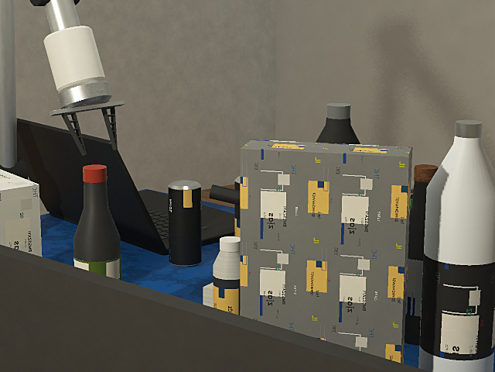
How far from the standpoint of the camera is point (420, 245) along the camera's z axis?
1304 millimetres

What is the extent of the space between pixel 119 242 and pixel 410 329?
394mm

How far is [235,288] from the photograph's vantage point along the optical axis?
1370 mm

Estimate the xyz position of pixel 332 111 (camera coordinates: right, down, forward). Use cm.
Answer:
(10.6, -9.3, 127.8)

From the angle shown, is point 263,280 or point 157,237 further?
point 157,237

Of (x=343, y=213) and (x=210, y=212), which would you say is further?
(x=210, y=212)

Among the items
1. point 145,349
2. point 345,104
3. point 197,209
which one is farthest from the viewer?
point 197,209

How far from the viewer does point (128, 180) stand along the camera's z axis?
1.63 metres

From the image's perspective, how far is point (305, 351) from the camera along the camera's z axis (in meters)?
0.76

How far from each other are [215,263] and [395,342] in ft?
1.03

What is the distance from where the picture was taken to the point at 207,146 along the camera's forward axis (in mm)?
4977

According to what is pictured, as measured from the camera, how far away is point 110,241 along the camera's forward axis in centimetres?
130.1

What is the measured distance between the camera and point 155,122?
4747 mm

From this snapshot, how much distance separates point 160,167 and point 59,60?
339.9 cm

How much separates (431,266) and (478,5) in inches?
125.62

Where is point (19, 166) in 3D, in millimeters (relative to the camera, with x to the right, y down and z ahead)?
(-389, -34, 1750)

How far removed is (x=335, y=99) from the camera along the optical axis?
4884 mm

